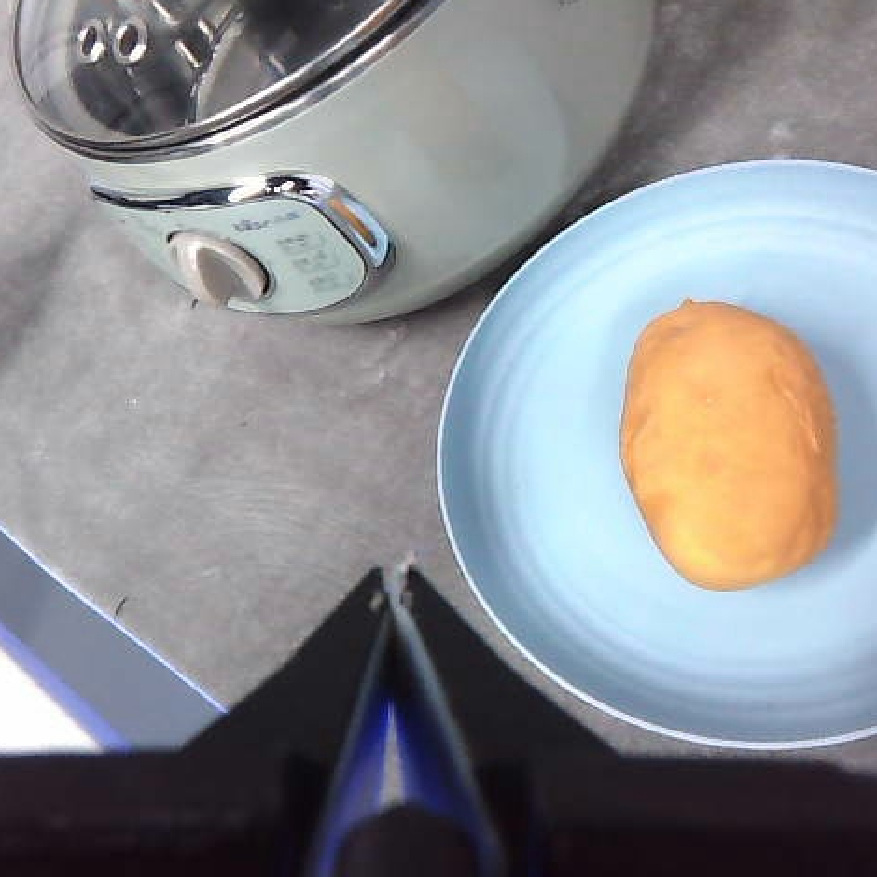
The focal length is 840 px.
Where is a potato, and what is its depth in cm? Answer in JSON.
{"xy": [728, 415], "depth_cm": 24.0}
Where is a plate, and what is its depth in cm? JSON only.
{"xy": [849, 648], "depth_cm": 25.2}
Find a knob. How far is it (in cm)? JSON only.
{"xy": [219, 271], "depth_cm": 31.4}
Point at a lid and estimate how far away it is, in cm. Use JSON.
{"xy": [127, 64], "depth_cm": 37.2}
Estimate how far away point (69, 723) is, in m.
0.373
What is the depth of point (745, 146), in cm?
33.8
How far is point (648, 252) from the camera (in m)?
0.327
